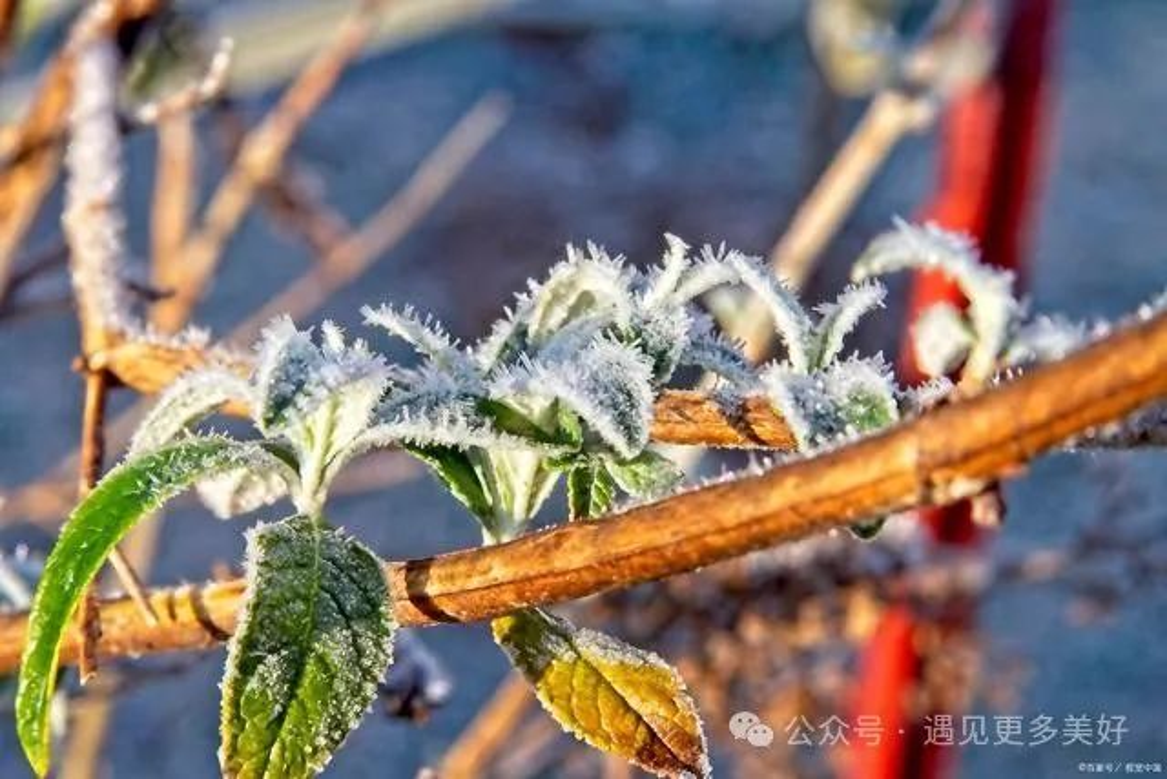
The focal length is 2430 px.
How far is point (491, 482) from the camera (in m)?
0.285
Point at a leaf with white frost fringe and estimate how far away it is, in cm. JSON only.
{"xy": [593, 391], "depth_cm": 26.7}
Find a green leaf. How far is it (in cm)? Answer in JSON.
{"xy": [454, 477], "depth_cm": 28.2}
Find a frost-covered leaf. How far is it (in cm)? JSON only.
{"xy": [438, 435], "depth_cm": 26.6}
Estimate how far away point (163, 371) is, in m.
0.337
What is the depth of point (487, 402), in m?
0.276
